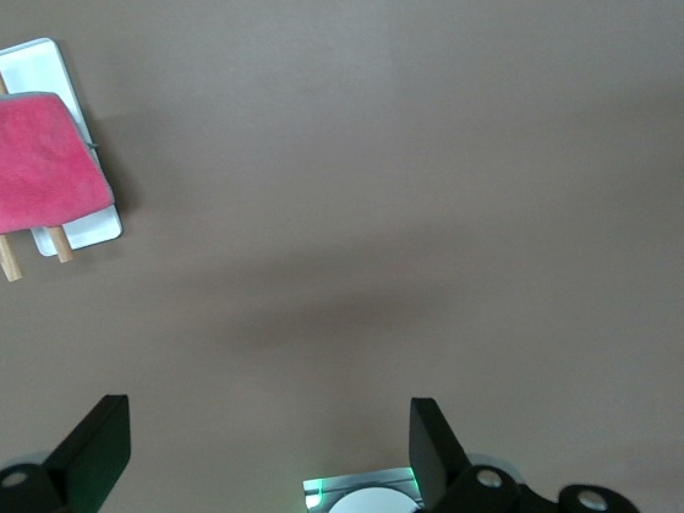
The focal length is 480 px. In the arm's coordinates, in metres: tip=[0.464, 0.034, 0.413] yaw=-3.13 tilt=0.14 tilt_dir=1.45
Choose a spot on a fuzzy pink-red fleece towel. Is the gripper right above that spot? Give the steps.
Fuzzy pink-red fleece towel: at (14, 167)
Spot straight below the gripper: (300, 196)
Error right in the image ≈ -0.271 m
Error up in the image ≈ 0.053 m
Image right, in the arm's axes = (cos(yaw), sin(yaw)) = (cos(-3.13), sin(-3.13)) = (-1.000, -0.012)
Image up, in the arm's axes = (-sin(yaw), cos(yaw)) = (0.012, -1.000)
Move = error right * image right + error up * image up = -0.271 * (-1.000, -0.012) + 0.053 * (0.012, -1.000) = (0.272, -0.050) m
Goal = tip + move = (0.464, 0.034) + (0.272, -0.050) = (0.736, -0.016) m
Distance to move = sqrt(0.272^2 + (-0.050)^2) = 0.277 m
Lined up (within 0.02 m)? 0.277 >= 0.02, so no
